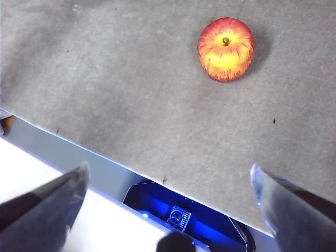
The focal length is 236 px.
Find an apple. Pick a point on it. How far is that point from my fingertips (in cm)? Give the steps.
Where the fingertips would meet: pixel (172, 170), depth ≈ 13.4 cm
Apple: pixel (225, 50), depth ≈ 27.6 cm
Ahead = object depth - fingertip depth = 27.6 - 13.4 = 14.2 cm
Right of the fingertips ≈ 6.2 cm
Down from the fingertips ≈ -11.3 cm
Total distance = √(ahead² + right² + down²) = √(14.2² + 6.2² + (-11.3)²) = 19.2 cm
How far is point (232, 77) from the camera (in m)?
0.303
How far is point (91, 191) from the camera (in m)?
0.363
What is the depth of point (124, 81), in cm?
39.8
